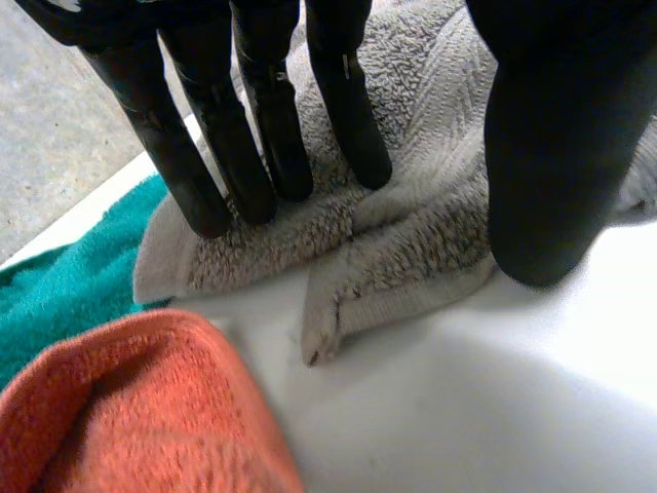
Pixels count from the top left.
### Now find how far the surface at <189, 287> is from the surface at <586, 419>. Give it in mm. Tell me briefly.
That's roughly 130 mm.

### In terms of distance from the camera, does the surface at <438, 307> exceed the surface at <50, 255>? (yes/no)
no

### does the surface at <453, 335> sit closer to the lens than the surface at <144, 196> does
(yes/no)
yes

### Tell me if the surface at <586, 419> is nearer to the camera than 110 mm. (yes/no)
yes

